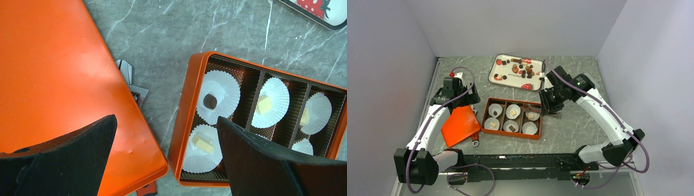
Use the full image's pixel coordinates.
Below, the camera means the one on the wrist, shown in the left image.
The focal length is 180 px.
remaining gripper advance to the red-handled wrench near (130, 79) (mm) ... 103
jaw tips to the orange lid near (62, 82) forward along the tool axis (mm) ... 85
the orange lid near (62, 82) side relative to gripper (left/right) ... left
